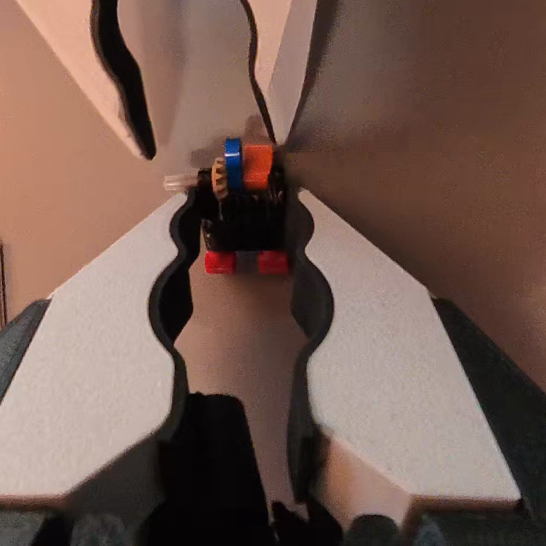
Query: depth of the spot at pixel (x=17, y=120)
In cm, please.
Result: About 18.0 centimetres
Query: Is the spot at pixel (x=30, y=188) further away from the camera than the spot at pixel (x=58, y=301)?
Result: Yes
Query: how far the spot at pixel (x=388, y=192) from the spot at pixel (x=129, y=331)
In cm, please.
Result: About 8.9 centimetres
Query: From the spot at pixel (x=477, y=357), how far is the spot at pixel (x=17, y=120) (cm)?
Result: About 17.1 centimetres
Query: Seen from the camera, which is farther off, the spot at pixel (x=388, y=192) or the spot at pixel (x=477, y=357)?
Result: The spot at pixel (x=388, y=192)
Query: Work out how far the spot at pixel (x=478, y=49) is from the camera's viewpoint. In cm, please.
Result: About 14.1 centimetres
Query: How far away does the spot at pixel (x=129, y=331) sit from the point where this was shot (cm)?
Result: About 8.6 centimetres
